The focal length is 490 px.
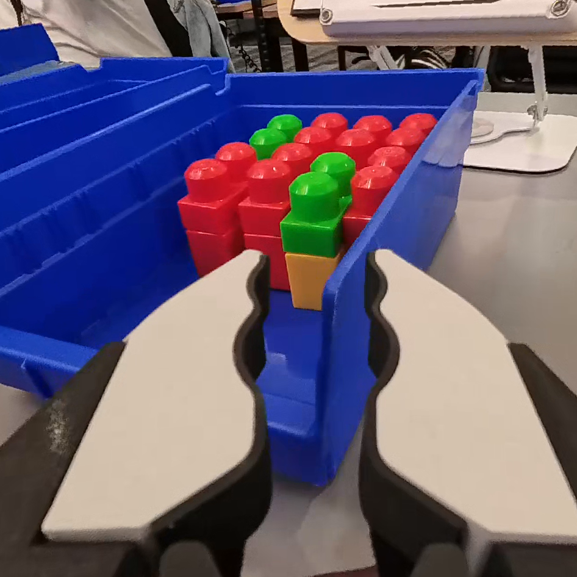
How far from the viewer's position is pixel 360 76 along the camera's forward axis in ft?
1.22

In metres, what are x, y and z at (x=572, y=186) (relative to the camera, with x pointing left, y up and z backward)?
(-0.236, 0.083, -0.391)

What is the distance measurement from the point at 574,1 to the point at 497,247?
176mm

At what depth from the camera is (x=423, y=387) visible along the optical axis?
8.2 centimetres

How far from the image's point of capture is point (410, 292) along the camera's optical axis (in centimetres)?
10.6

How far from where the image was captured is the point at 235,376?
0.09m

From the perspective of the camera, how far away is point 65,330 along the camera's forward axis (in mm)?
300

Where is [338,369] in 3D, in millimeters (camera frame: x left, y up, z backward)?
(-17, -28, -163)

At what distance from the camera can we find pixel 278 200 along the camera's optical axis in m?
0.29

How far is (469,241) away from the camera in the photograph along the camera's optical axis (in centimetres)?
34.4

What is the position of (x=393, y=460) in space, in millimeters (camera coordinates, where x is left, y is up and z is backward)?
(-16, -25, -70)

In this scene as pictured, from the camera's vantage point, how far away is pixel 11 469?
72 millimetres

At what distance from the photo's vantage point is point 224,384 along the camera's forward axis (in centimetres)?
8.4
